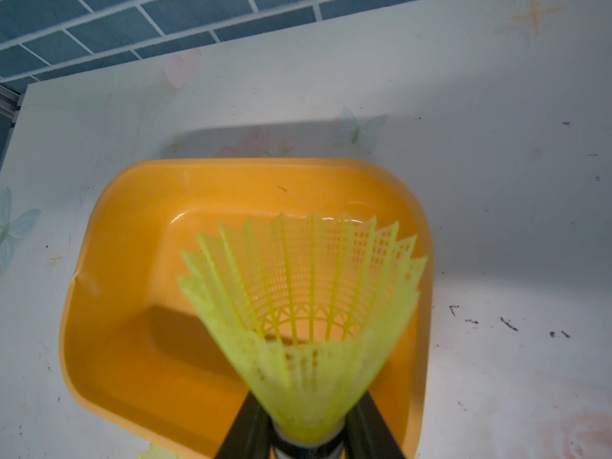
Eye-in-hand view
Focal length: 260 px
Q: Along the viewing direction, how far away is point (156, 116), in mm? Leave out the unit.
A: 317
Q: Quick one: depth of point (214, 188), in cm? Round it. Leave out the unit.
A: 22
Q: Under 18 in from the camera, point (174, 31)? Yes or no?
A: yes
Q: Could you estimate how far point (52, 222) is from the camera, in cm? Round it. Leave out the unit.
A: 33
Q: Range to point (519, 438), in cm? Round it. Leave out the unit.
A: 15
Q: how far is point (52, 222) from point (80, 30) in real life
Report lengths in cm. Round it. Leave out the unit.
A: 23
